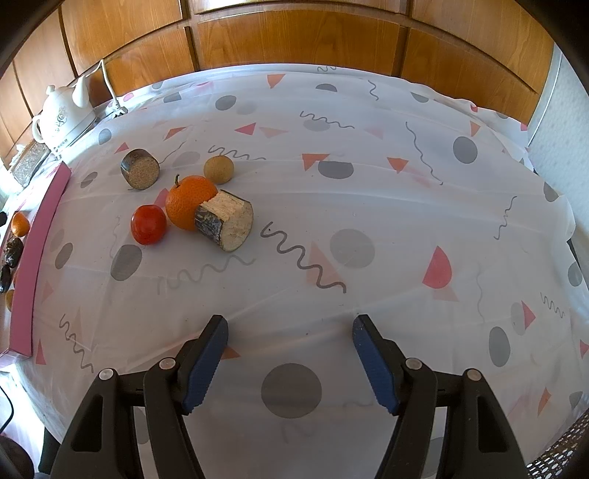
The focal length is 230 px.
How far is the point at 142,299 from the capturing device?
4.94 inches

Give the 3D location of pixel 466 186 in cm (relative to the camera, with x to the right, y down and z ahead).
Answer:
(18.7, -7.4, 17.6)

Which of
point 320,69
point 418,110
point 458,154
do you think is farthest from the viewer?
point 320,69

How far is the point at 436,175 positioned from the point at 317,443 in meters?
0.24

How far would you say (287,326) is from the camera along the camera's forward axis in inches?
4.68

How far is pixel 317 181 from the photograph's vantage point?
174 millimetres

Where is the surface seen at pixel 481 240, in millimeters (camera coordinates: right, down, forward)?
(168, -15, 145)

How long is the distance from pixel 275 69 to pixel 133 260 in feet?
1.24

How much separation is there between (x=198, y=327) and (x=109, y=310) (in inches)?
2.99

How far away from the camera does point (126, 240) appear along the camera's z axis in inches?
5.88

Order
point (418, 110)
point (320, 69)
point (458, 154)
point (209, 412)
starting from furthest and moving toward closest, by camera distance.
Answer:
point (320, 69), point (418, 110), point (458, 154), point (209, 412)

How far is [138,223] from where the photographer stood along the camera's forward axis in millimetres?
133

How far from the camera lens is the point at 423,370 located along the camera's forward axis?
2.58 inches

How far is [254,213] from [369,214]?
84 mm

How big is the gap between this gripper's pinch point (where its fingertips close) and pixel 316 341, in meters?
0.02

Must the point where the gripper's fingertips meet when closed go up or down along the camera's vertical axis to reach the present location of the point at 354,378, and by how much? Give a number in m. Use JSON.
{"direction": "down", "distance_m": 0.027}

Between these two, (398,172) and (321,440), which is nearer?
(321,440)

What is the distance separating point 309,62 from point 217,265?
0.40 meters

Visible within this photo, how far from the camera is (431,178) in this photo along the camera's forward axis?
0.18 metres

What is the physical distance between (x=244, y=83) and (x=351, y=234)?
10.64 inches

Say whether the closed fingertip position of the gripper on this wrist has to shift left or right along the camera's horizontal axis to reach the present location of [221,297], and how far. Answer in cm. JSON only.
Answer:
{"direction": "left", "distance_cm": 4.1}

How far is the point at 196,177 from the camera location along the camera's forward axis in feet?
0.45

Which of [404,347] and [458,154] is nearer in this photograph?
[404,347]

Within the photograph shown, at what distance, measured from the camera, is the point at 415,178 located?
0.586 feet

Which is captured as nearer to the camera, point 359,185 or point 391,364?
point 391,364

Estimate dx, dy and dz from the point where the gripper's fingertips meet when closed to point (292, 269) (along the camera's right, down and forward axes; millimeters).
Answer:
(0, -29, 8)

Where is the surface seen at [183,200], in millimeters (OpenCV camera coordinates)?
(-67, -36, 129)
